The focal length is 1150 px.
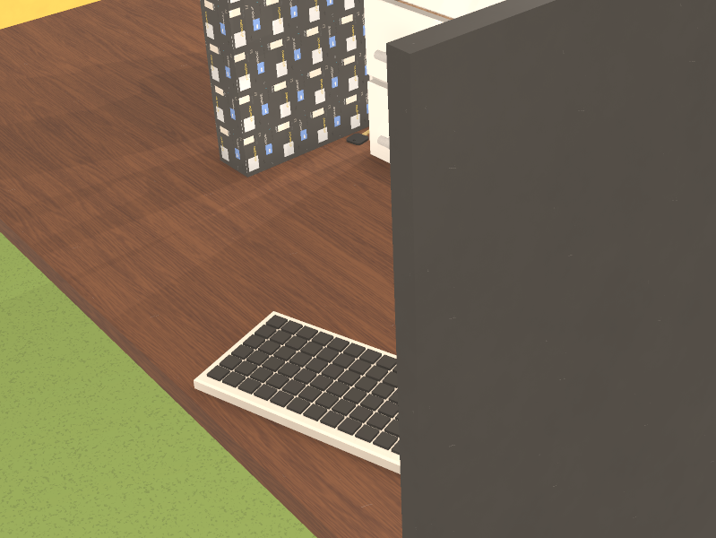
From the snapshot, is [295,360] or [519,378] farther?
[295,360]

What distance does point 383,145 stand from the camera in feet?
4.583

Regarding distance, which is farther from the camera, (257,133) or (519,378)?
(257,133)

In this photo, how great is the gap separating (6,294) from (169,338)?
1639 mm

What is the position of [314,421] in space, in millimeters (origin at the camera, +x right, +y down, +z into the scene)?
(-40, 139, 1047)

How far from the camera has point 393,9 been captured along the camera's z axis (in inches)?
52.46

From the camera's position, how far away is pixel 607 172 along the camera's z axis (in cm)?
76.3

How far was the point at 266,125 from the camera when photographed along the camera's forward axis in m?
1.444

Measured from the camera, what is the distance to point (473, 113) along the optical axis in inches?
25.82

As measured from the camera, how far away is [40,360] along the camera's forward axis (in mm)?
2481

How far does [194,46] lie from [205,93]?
182 millimetres

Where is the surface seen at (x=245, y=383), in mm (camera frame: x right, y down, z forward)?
(-107, 109, 1093)

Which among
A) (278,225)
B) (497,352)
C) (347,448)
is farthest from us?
(278,225)

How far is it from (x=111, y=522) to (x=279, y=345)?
107.7 cm

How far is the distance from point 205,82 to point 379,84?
388 millimetres

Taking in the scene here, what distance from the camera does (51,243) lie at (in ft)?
4.428

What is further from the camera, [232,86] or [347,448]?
[232,86]

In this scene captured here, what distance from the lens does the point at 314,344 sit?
1138mm

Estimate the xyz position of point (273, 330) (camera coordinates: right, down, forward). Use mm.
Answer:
(-85, 62, 1160)

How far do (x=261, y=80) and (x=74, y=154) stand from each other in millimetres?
299

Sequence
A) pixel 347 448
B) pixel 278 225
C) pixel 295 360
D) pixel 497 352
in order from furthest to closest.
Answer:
pixel 278 225
pixel 295 360
pixel 347 448
pixel 497 352

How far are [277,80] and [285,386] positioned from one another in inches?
19.11

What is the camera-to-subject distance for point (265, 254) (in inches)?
51.56
